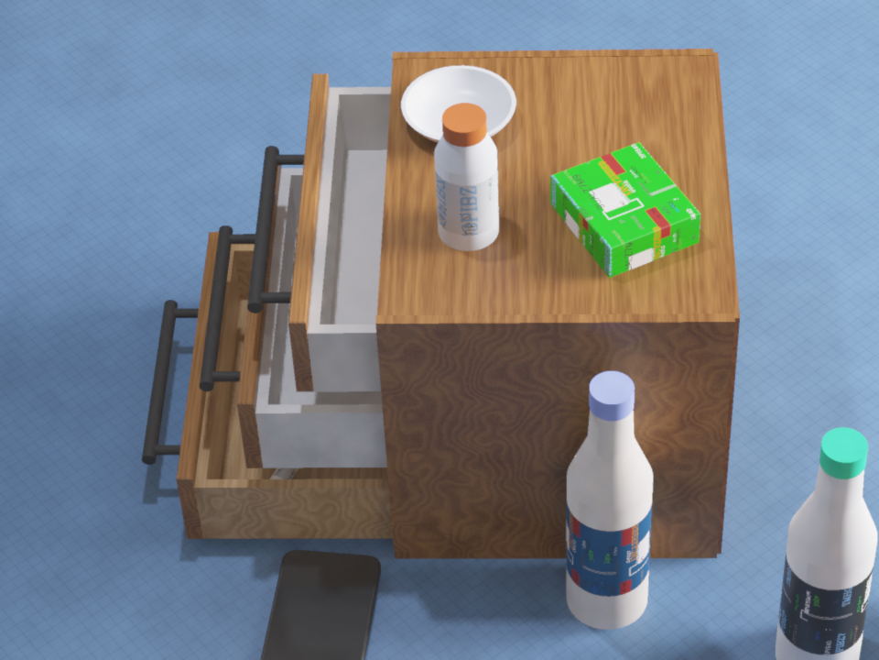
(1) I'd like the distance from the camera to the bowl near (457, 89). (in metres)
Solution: 1.77
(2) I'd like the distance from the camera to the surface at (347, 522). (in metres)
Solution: 1.79
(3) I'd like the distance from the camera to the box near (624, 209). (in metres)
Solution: 1.64
